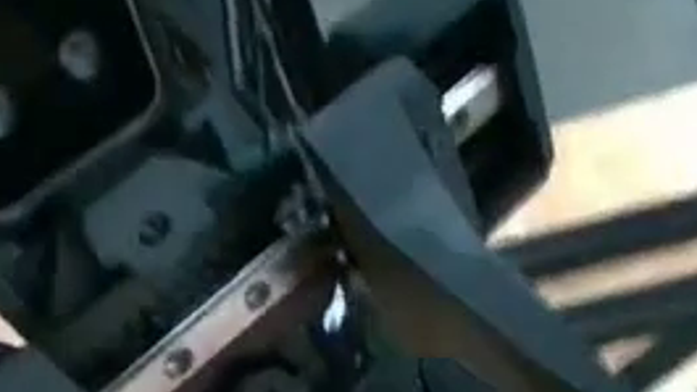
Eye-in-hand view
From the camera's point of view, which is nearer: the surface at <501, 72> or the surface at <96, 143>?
the surface at <96, 143>
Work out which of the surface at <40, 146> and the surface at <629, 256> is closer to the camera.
the surface at <40, 146>
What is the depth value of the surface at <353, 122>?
about 151 millimeters
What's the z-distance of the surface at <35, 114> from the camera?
about 139 millimeters
